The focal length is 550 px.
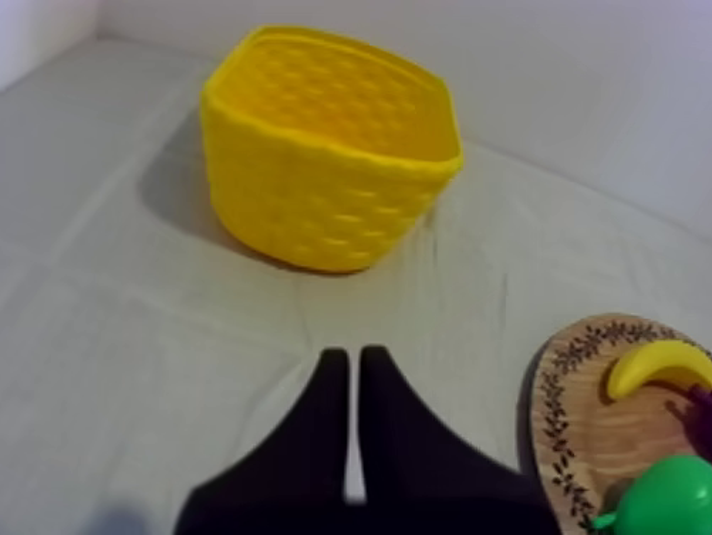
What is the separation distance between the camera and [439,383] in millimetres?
383

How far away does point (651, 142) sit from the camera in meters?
0.655

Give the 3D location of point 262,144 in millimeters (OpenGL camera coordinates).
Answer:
(-60, 79, -345)

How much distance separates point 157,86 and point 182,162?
18.0 cm

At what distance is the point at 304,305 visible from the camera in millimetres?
407

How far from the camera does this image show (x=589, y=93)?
25.02 inches

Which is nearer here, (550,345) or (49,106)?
(550,345)

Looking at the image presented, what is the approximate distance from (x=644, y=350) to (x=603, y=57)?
0.389 metres

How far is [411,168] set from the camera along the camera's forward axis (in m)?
0.355

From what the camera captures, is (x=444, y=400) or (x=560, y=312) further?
(x=560, y=312)

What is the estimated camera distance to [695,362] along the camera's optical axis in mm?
422

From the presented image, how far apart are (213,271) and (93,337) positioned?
0.110 meters

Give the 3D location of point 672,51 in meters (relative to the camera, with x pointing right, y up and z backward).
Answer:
(0.404, 0.274, -0.576)

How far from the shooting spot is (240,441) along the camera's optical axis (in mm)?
303

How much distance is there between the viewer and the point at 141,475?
0.268m

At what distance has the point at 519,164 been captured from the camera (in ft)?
2.331

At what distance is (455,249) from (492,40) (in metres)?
0.290

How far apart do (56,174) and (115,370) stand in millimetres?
228

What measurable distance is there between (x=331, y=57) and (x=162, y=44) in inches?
11.94

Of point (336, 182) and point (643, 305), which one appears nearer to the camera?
point (336, 182)

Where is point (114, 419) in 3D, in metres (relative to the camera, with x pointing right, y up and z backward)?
(-0.140, -0.088, -0.288)

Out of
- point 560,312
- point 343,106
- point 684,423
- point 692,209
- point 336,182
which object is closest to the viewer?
point 336,182

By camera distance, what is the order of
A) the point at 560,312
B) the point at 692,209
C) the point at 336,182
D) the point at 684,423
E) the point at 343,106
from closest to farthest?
1. the point at 336,182
2. the point at 684,423
3. the point at 560,312
4. the point at 343,106
5. the point at 692,209
